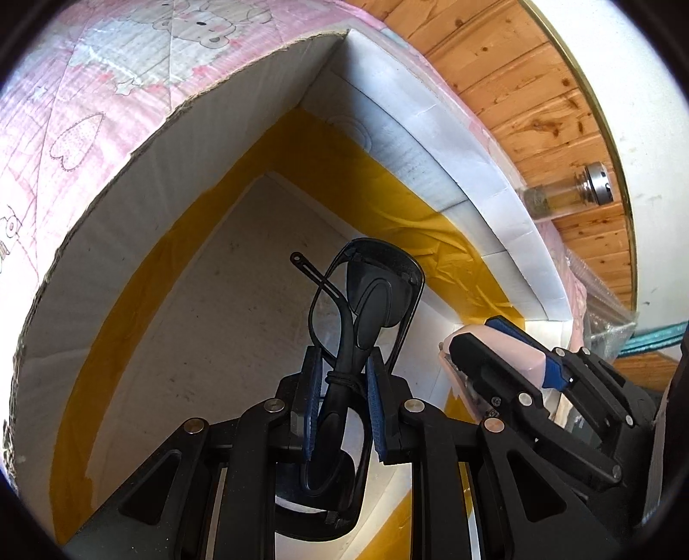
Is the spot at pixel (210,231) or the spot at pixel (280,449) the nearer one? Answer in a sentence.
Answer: It looks like the spot at pixel (280,449) is nearer.
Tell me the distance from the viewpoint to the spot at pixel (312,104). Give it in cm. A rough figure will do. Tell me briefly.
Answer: 10 centimeters, roughly.
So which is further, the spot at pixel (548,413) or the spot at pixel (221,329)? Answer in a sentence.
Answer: The spot at pixel (221,329), it's more distant.
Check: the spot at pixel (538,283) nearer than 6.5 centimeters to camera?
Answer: Nope
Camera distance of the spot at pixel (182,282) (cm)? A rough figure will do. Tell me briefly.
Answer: 13 centimeters, roughly.
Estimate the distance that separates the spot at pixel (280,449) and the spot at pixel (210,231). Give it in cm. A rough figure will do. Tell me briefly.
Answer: Looks like 12 centimeters.
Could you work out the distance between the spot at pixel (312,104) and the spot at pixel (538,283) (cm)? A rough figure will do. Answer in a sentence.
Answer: It's about 14 centimeters.
